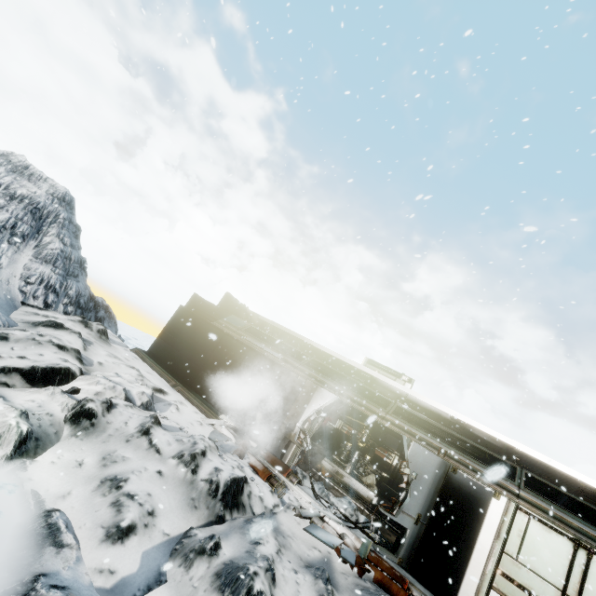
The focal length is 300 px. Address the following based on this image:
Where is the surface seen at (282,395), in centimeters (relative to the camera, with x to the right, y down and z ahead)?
(-56, 355, 1086)

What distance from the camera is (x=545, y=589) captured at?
6.29 m

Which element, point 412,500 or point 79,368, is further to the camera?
point 79,368

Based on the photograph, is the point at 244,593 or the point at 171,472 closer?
the point at 244,593

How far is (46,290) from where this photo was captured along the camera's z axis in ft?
39.8

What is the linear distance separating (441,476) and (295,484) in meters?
3.93

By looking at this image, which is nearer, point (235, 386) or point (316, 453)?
point (235, 386)

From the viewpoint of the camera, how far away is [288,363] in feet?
38.0

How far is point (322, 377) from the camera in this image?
10977 millimetres

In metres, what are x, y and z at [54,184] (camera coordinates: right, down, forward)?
(-11.57, -5.37, 14.16)

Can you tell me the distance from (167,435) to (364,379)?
304 inches

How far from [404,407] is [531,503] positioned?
3681 mm

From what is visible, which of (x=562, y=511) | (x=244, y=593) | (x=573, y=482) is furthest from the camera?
(x=573, y=482)

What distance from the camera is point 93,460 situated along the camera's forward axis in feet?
18.8

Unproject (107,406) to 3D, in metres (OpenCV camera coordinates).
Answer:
(-4.36, 2.48, 6.82)

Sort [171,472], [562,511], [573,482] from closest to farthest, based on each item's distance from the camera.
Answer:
[171,472], [562,511], [573,482]

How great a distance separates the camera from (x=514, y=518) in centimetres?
699

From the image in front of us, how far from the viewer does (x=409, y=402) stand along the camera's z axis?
11125 millimetres

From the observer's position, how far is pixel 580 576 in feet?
20.3

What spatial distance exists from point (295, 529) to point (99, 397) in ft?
18.6

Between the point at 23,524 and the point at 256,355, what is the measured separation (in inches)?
313

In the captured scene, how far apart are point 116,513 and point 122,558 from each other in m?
0.69

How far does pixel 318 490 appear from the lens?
29.4 ft
